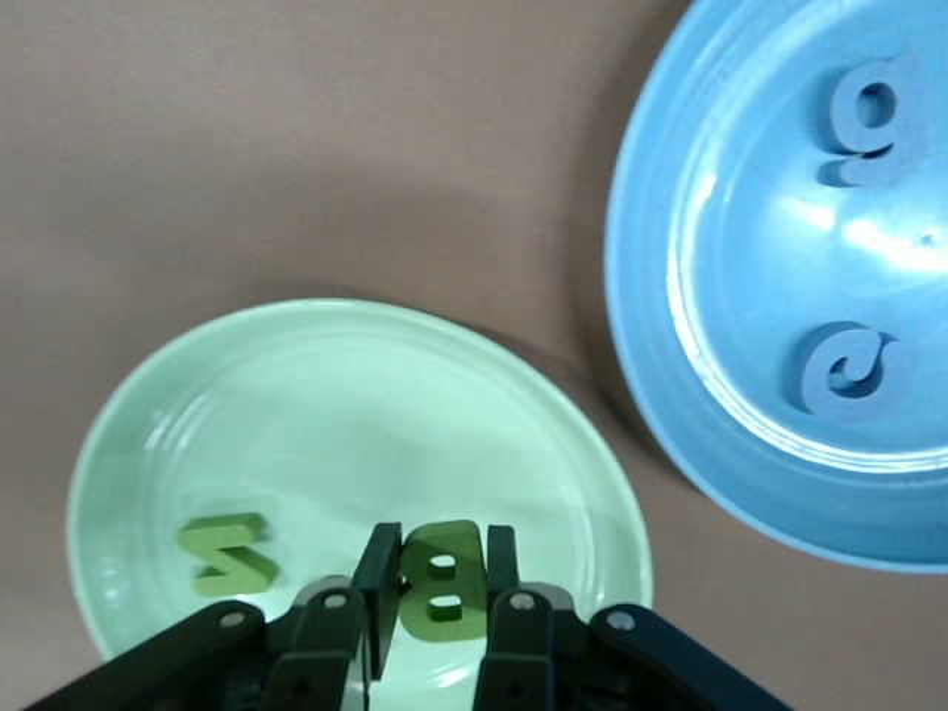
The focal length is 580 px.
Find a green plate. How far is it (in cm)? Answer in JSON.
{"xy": [328, 418], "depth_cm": 20.1}
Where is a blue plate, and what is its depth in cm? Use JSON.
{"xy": [778, 225], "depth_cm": 17.0}
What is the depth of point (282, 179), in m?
0.19
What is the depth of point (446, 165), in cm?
18.1
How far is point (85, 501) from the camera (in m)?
0.19
